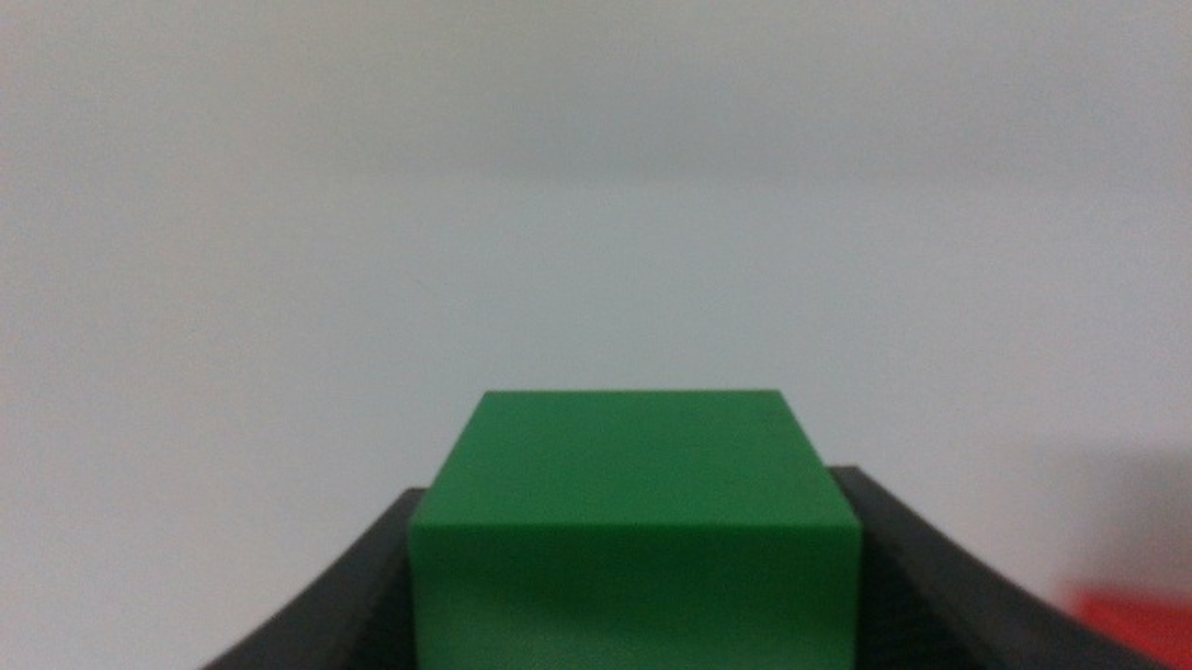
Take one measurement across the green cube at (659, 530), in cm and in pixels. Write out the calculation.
Actual size ≈ 5.4 cm
Edges: (410, 530), (859, 530)
Size in the image = 859 - 410 = 449 px
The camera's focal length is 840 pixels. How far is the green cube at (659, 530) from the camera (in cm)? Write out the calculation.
Depth = focal length * actual size / size in the image = 840 * 5.4 / 449 = 10.1 cm
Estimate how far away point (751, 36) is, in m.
0.23
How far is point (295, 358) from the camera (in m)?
0.24
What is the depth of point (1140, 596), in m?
0.25
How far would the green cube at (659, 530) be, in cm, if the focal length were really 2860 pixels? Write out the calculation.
Depth = focal length * actual size / size in the image = 2860 * 5.4 / 449 = 34.4 cm
